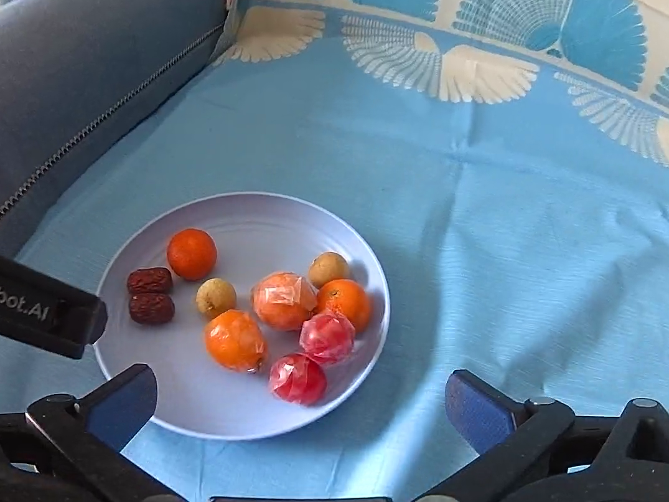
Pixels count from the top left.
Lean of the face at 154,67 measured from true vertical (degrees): 5°
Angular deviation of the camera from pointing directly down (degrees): 40°
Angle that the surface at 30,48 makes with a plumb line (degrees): 46°
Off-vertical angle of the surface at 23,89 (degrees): 25°
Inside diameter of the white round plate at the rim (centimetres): 18 cm
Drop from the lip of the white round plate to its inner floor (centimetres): 2 cm
